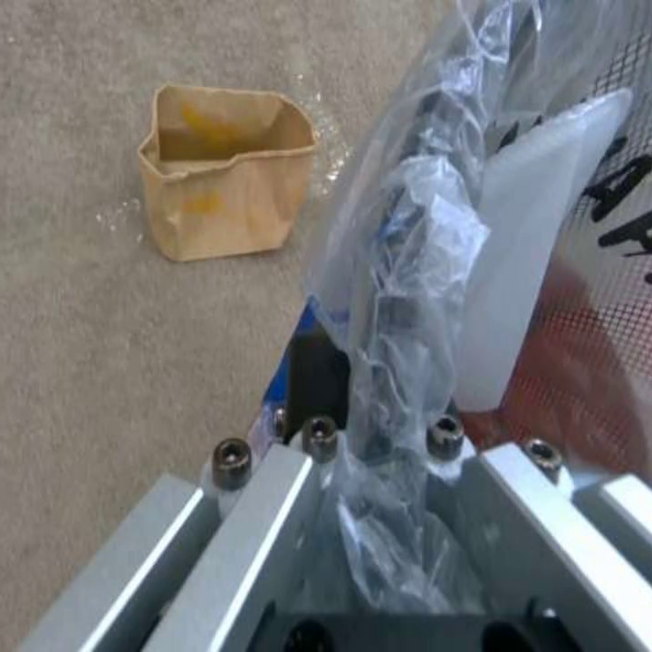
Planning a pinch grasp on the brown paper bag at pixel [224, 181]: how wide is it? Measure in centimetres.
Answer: That'd be about 16.6 centimetres.
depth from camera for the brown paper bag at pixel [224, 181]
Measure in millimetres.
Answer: Roughly 430 millimetres.
